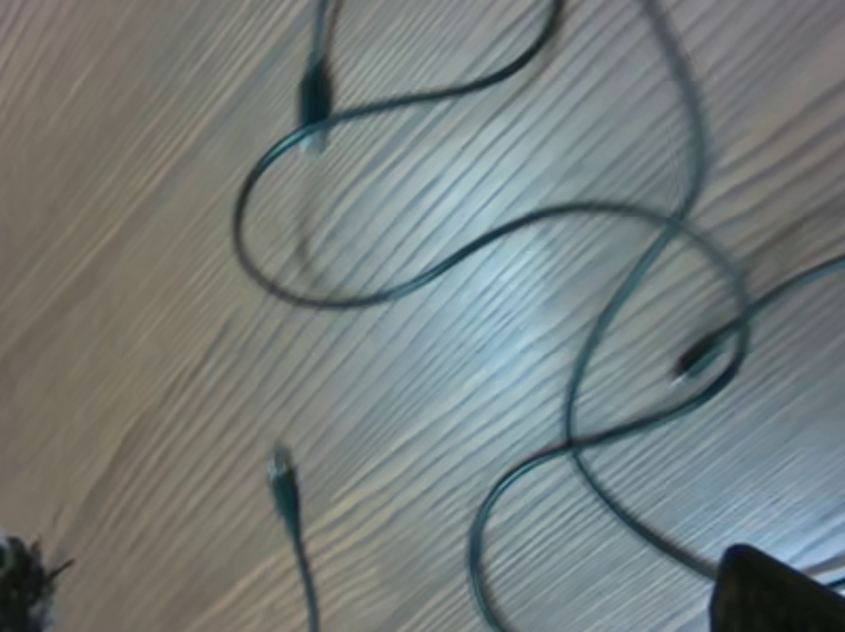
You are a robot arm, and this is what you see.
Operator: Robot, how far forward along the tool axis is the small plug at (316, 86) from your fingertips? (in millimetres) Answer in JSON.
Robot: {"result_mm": 326}
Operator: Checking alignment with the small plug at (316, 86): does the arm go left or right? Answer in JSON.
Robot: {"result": "left"}
